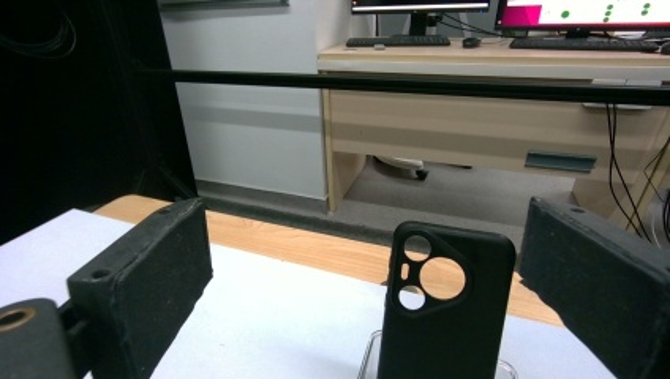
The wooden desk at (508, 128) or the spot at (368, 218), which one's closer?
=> The wooden desk at (508, 128).
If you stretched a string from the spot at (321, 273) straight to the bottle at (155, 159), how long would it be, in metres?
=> Not visible.
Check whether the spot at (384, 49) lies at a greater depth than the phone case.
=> Yes.
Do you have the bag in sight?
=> No.
